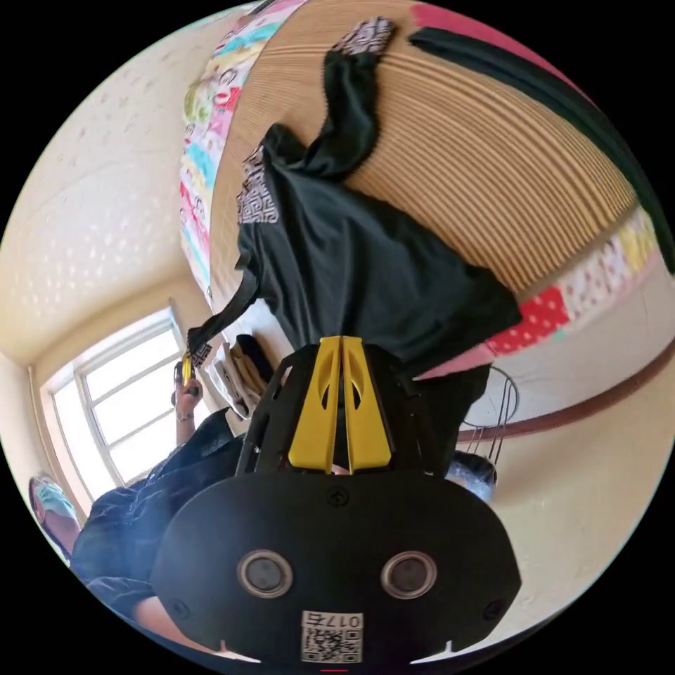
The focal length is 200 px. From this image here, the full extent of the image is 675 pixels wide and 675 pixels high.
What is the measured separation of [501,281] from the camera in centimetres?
18.9

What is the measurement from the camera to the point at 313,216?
1.068ft

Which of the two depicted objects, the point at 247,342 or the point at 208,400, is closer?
the point at 247,342

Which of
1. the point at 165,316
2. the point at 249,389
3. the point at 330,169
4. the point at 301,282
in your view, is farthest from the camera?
the point at 165,316

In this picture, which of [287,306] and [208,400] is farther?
[208,400]

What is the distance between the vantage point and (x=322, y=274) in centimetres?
39.9

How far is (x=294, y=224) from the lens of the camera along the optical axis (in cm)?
38.1

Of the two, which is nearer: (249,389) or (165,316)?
(249,389)

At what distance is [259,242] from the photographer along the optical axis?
1.640 ft

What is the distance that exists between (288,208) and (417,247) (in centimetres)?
31.0

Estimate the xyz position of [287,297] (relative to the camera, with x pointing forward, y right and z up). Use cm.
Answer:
(52.2, -13.9, 13.5)

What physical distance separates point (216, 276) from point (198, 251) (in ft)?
1.309

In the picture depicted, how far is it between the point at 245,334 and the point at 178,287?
1.601m

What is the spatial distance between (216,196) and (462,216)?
0.918 meters

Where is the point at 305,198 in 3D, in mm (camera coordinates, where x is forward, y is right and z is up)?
(303, -60, 274)

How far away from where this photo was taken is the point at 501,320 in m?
0.192

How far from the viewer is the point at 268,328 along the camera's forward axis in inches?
29.49

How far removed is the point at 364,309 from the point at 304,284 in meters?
0.169

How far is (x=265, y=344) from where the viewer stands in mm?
845

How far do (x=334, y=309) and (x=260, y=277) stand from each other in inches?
11.79

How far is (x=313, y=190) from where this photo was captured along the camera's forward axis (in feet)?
0.904

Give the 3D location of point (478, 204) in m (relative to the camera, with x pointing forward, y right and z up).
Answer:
(0.164, 0.170, 0.172)

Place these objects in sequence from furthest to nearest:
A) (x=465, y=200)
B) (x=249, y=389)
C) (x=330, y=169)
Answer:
1. (x=249, y=389)
2. (x=330, y=169)
3. (x=465, y=200)
